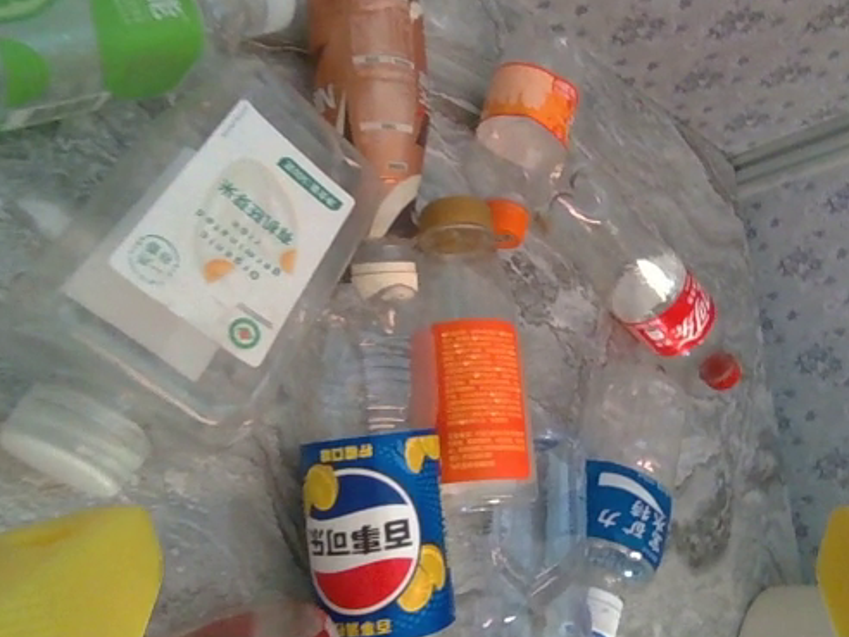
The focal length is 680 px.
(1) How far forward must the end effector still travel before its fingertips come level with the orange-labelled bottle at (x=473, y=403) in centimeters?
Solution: 18.8
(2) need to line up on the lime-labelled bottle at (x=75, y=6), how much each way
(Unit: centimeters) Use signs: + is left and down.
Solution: [13.2, -6.2]
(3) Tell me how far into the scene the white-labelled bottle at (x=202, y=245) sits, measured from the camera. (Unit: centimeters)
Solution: 23.4
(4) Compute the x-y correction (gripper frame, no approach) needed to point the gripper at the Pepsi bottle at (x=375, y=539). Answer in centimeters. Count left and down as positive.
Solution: [4.1, 12.2]
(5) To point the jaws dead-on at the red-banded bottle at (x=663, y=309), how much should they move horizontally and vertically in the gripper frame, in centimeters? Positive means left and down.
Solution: [-12.5, 14.6]
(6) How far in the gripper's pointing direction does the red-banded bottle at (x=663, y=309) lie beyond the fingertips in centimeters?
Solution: 35.7
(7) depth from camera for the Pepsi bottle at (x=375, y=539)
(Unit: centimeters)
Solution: 25.4
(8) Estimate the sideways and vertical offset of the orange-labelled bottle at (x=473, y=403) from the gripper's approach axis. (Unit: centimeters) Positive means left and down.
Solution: [0.5, 10.8]
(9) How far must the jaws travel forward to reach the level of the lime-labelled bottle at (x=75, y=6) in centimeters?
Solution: 16.3
